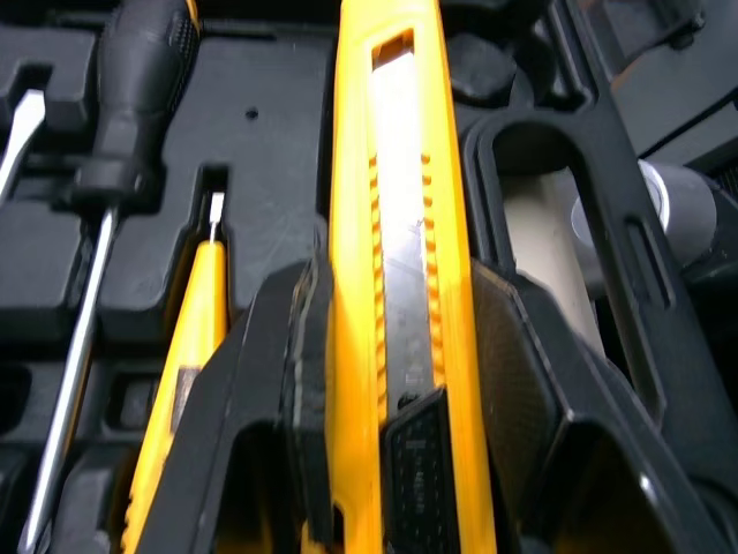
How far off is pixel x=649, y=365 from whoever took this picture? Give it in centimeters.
Maybe 9.7 cm.
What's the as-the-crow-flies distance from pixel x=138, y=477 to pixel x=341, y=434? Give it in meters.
I'd say 0.041 m.
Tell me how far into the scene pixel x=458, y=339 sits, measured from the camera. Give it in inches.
I'd say 3.4 in.
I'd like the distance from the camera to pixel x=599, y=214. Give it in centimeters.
It's 11.3 cm away.
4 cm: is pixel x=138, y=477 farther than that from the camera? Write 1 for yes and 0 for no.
1
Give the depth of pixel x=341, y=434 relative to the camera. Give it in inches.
About 3.1 in.
